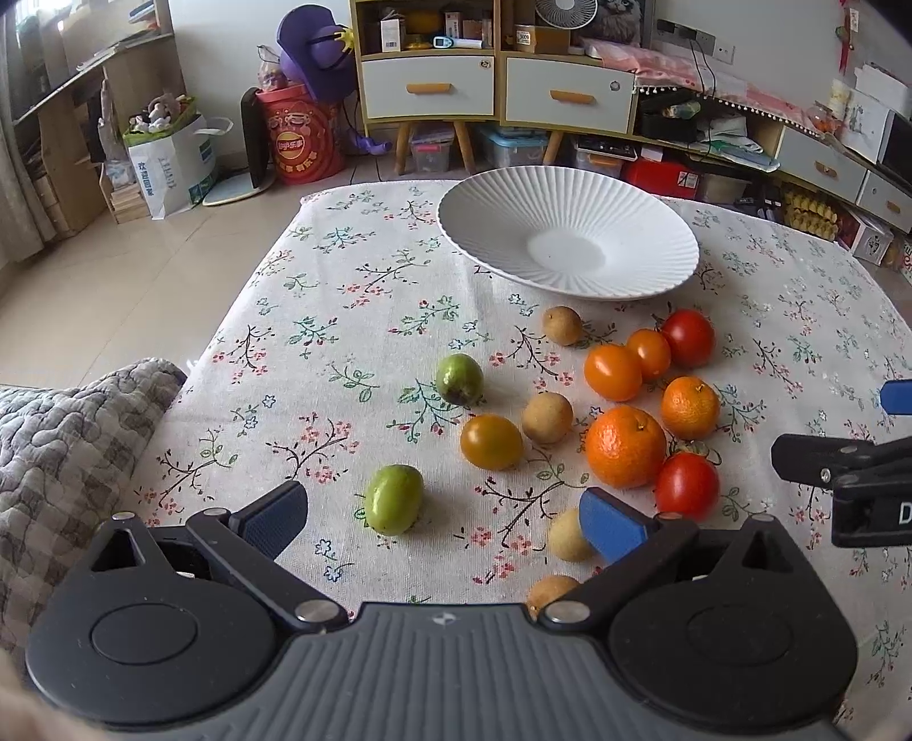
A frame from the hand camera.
- the green fruit at x=394, y=492 physical width: 1.0 inches
- distance from the red tomato at x=688, y=479 to the white ribbed plate at x=574, y=232: 9.7 inches
- the green fruit at x=394, y=492 distance to camera: 7.3 inches
